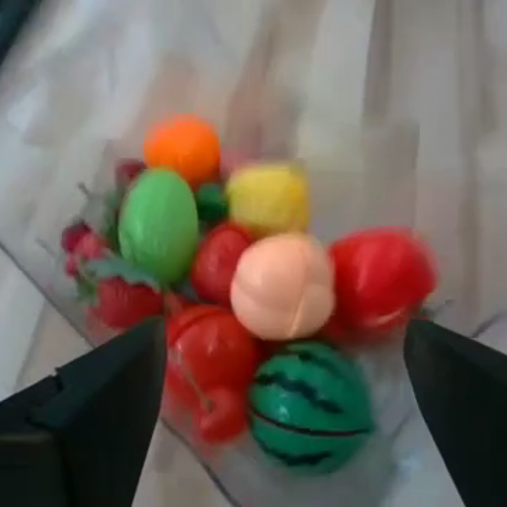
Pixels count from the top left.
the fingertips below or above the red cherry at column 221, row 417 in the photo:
above
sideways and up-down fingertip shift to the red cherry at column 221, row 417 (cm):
left: 2.2, then down: 8.5
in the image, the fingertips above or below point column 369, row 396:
above
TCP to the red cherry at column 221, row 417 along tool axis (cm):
7.6
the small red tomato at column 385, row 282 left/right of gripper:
right
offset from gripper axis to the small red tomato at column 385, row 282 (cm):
right: 5.9, then down: 3.4
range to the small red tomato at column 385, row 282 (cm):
22.8
